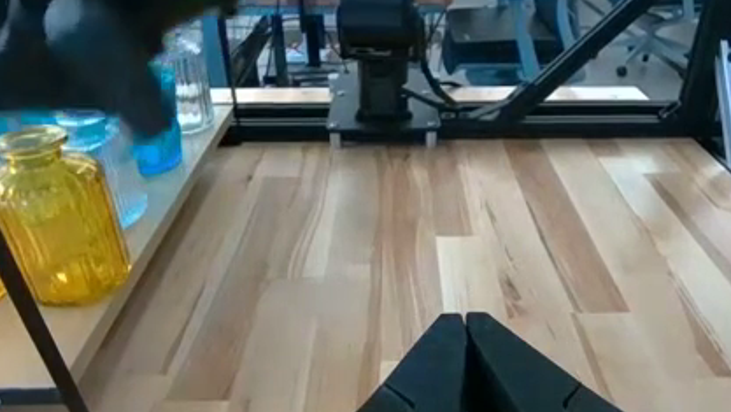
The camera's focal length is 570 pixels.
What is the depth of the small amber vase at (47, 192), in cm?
32.5
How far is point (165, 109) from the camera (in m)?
0.235
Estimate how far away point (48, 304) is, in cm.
33.8
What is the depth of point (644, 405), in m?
0.334
